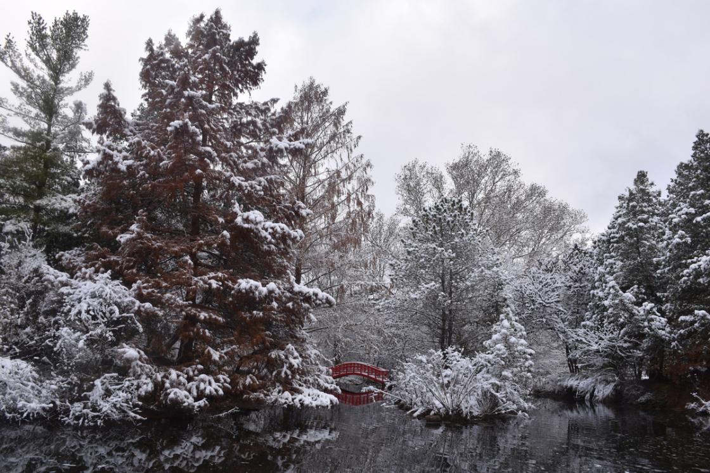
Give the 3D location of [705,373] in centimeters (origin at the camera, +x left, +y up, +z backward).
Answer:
(-1439, -564, -1708)

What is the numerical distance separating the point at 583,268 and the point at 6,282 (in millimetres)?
25021

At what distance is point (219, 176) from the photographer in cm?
1082

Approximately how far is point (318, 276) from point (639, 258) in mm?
15385

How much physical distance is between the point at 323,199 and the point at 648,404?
54.7ft

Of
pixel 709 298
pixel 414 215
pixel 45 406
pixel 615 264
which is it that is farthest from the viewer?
pixel 414 215

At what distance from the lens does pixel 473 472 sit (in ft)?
24.9

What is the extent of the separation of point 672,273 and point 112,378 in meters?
20.5

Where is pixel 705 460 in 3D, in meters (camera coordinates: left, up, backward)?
(-7.29, -4.65, -8.66)

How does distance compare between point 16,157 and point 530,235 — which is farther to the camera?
point 530,235

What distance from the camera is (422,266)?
1856cm

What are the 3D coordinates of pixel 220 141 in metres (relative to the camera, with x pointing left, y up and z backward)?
(3.63, 2.56, -11.21)

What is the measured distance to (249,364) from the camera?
996cm

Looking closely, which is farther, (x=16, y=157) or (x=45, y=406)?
(x=16, y=157)

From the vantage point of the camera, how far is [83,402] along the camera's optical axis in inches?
349

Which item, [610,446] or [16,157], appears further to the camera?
[16,157]

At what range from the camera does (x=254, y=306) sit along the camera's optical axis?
1080 centimetres

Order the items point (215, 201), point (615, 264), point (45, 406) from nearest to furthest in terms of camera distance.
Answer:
point (45, 406) < point (215, 201) < point (615, 264)

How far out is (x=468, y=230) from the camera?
18.5 metres

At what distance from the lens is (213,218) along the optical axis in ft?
33.9

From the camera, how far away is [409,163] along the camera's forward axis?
28.0 m

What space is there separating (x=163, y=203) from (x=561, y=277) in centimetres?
2095

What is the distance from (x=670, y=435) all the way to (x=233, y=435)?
38.8 ft
